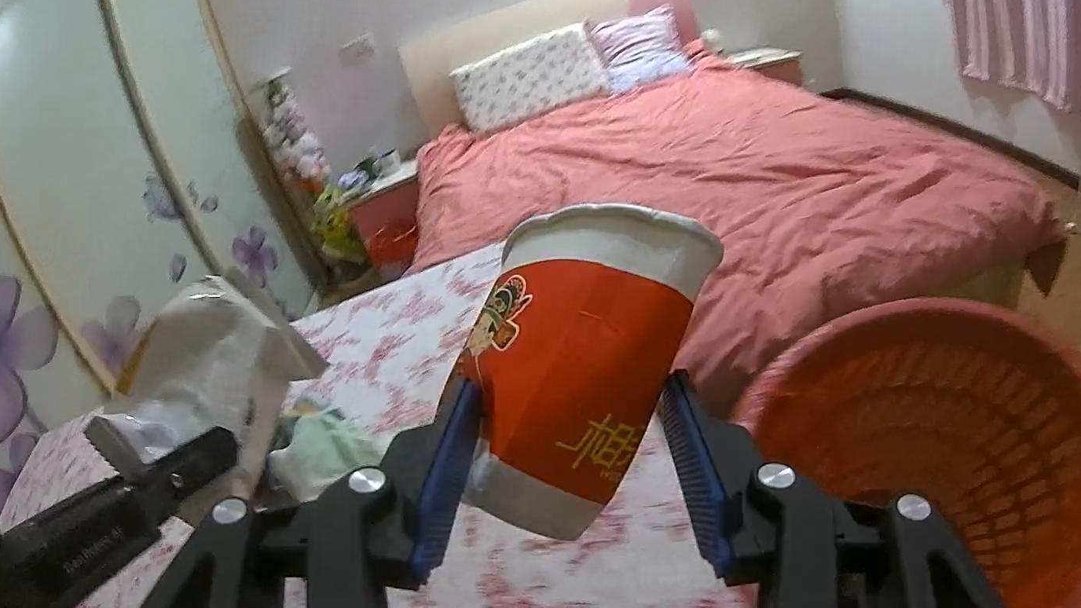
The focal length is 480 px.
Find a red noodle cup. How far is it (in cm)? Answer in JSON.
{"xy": [573, 342], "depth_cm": 10.9}
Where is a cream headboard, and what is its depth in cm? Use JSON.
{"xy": [434, 54], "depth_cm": 212.3}
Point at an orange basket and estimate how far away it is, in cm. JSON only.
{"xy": [953, 402], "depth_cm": 29.0}
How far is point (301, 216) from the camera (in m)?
2.299
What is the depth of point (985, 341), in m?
0.255
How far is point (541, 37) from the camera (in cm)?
210.8
